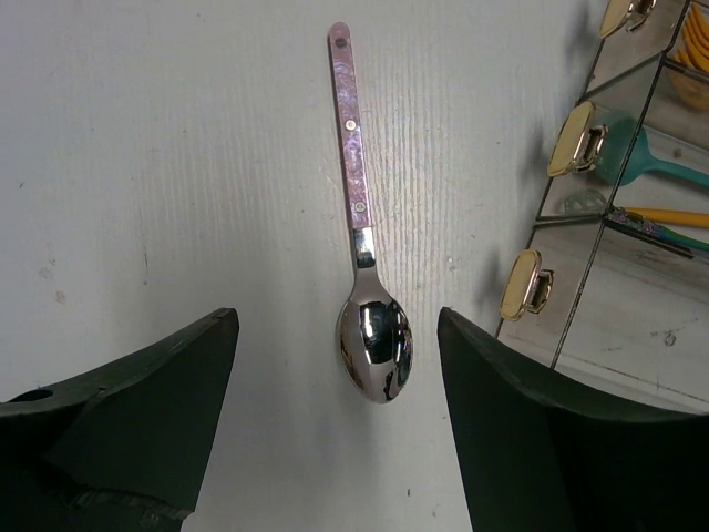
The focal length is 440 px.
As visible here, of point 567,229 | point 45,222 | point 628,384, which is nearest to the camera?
point 567,229

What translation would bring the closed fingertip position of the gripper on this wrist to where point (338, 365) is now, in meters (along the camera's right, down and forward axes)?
(-0.003, 0.039, 0.109)

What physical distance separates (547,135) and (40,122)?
29.2 centimetres

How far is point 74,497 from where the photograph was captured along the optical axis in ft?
0.219

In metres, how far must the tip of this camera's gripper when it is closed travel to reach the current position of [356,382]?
0.099

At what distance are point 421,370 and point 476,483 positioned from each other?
6.24 inches

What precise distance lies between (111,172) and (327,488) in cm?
22.4

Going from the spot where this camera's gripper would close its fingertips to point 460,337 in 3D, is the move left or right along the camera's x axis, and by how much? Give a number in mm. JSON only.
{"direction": "right", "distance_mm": 36}

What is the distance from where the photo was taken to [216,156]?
0.808ft

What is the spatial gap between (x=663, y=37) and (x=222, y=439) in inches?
12.13

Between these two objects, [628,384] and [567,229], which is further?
[628,384]

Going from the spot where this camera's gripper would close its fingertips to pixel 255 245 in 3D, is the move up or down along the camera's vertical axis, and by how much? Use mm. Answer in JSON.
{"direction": "up", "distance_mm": 32}

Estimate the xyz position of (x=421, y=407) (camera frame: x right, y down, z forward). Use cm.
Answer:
(4.1, 8.2, 26.4)

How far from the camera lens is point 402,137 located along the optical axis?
25.3cm

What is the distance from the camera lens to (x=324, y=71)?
9.77 inches

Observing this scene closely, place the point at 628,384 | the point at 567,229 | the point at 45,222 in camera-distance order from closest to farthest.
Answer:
the point at 567,229, the point at 45,222, the point at 628,384

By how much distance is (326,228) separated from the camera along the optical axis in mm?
253

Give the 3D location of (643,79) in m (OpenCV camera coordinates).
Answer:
(0.135, -0.091, 0.201)

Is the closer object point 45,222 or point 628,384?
point 45,222

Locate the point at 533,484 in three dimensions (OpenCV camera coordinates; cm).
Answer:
(3.0, 3.6, 7.2)

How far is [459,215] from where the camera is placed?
0.848 feet

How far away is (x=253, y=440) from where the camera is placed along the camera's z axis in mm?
257

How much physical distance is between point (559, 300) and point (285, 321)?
0.148 meters

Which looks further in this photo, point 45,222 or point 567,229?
point 45,222

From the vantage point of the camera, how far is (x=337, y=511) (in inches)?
10.38

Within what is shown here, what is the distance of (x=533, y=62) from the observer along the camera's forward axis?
0.256 metres

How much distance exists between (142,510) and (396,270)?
191mm
